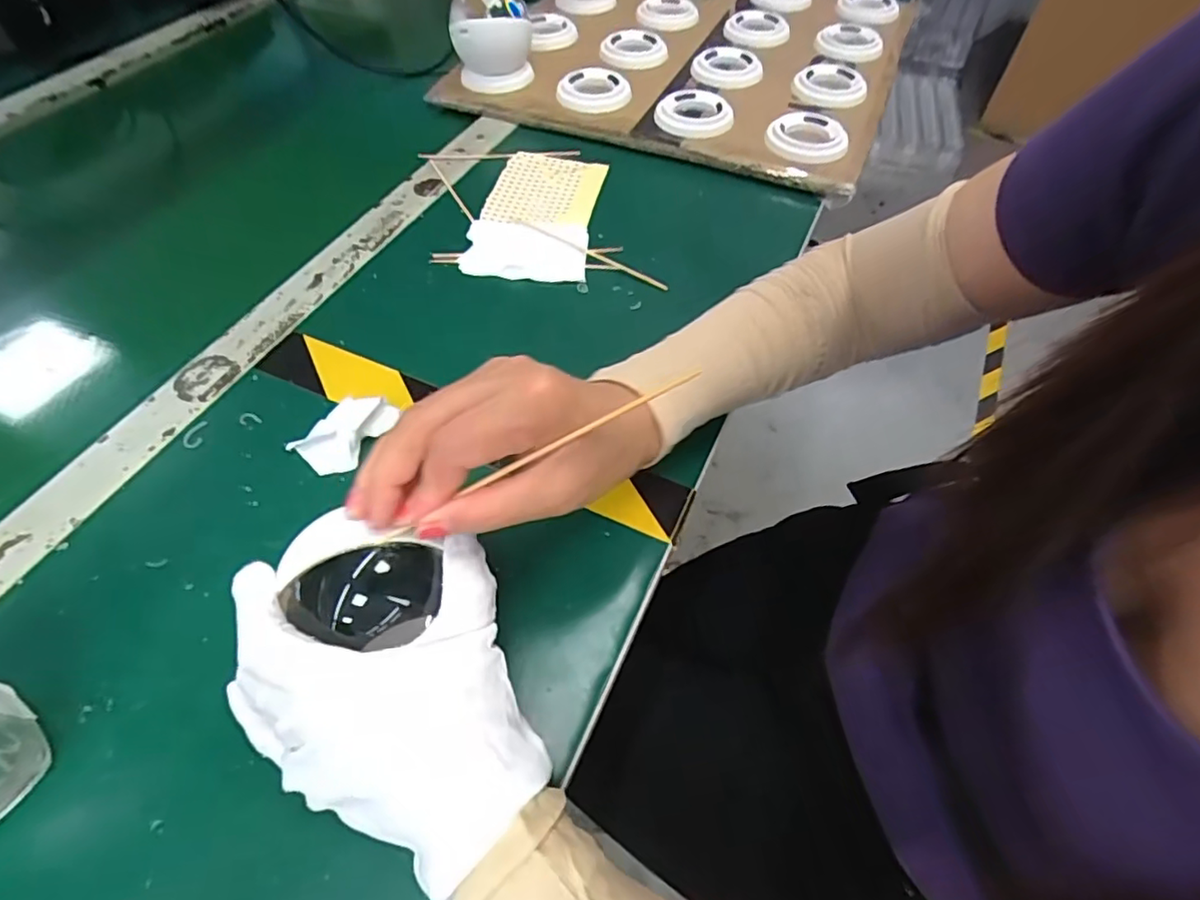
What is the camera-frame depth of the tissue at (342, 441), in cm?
35.7
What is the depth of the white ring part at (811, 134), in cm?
54.7
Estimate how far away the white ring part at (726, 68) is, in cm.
63.3
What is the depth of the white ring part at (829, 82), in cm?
61.2
